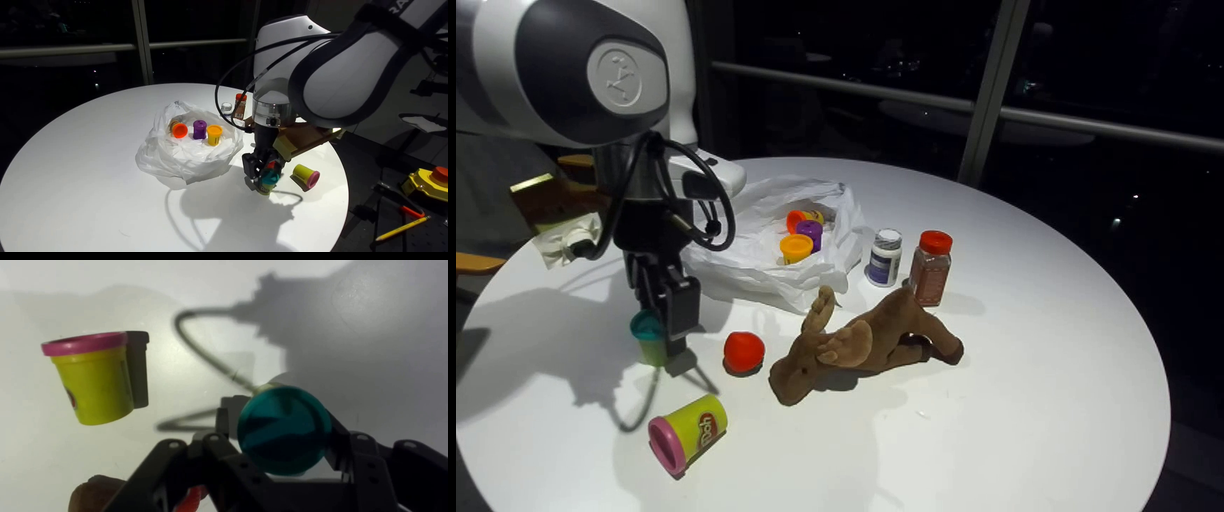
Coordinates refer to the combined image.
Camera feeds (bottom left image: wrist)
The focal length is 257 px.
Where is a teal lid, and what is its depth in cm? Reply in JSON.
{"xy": [280, 411], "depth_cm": 14.5}
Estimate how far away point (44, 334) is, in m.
0.195
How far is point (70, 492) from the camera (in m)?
0.223
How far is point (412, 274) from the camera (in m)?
0.168
